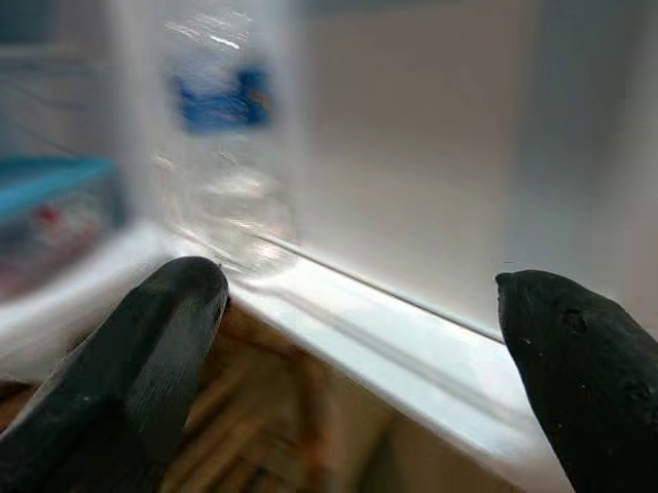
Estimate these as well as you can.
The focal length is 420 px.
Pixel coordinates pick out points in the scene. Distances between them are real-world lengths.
<question>Based on this photo, what's the distance between the spot at pixel column 171, row 400 and the spot at pixel column 81, row 351? No need to be exact. Tell me briefly.</question>
<answer>It's about 17 mm.</answer>
<question>How far does the camera sit from the spot at pixel column 604, row 393? No need to be exact. Tell me briefly.</question>
<answer>Somewhere near 63 mm.</answer>
<question>Report the depth value at the spot at pixel column 184, row 303. No need to be exact. Tell me briefly.</question>
<answer>Maybe 75 mm.</answer>
